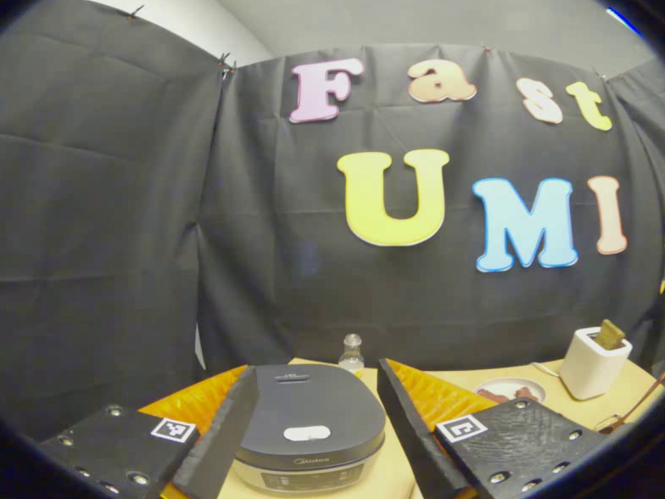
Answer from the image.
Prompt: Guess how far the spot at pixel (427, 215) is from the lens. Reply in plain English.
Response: Along the camera's viewing axis, the spot at pixel (427, 215) is 0.761 m out.

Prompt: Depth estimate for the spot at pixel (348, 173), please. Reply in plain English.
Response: Seen from the camera, the spot at pixel (348, 173) lies at a depth of 0.847 m.

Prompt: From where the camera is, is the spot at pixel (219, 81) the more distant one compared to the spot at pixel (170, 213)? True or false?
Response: True.

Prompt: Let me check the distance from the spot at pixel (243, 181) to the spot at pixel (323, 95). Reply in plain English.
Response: From the spot at pixel (243, 181) to the spot at pixel (323, 95) it is 0.500 m.

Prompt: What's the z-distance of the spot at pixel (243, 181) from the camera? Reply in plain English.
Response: Along the camera's viewing axis, the spot at pixel (243, 181) is 0.943 m out.

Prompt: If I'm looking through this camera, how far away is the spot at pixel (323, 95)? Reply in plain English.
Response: By my estimate, the spot at pixel (323, 95) is 0.900 m from the camera.

